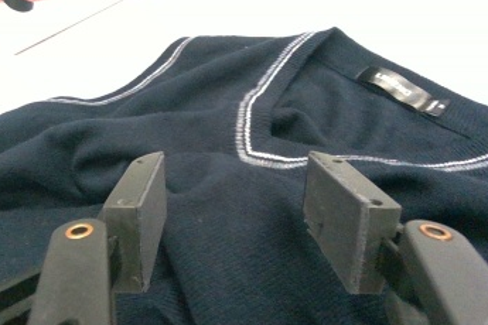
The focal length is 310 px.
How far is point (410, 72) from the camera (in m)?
0.245
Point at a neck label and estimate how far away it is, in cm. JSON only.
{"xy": [402, 91], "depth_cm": 23.2}
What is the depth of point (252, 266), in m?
0.132
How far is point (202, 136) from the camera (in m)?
0.205
